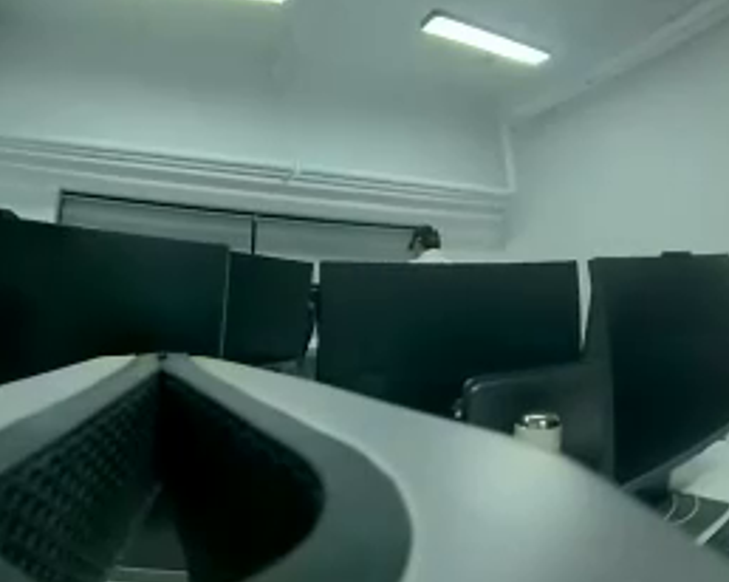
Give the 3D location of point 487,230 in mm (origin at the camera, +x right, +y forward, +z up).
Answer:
(1313, 4908, 595)

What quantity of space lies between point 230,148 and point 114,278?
334.1cm

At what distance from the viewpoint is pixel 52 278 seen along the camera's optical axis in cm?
31.1

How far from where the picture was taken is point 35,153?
248.5 cm

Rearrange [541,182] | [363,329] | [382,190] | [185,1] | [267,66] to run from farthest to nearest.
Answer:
[541,182] → [382,190] → [267,66] → [185,1] → [363,329]

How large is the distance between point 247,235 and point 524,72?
10.849 ft

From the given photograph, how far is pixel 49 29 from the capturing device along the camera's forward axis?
2.493m

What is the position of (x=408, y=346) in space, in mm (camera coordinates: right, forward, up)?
(90, 977, -113)

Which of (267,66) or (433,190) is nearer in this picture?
(267,66)

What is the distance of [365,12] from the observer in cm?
323.1

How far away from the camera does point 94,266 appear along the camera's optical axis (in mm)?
329

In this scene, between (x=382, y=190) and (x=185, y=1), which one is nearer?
(x=185, y=1)

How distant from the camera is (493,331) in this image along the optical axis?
1023mm

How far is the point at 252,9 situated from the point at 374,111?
155.2 centimetres

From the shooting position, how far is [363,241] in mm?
4378

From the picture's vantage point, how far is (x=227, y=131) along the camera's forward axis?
131.31 inches

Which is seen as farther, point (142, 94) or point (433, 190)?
point (433, 190)

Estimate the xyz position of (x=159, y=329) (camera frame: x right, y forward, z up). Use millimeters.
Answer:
(-172, 357, -41)

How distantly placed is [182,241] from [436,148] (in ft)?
14.199

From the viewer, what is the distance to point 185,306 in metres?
0.368

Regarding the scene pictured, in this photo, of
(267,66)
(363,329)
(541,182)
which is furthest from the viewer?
(541,182)

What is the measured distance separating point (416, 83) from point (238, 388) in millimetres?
4748

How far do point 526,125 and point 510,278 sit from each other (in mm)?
4148
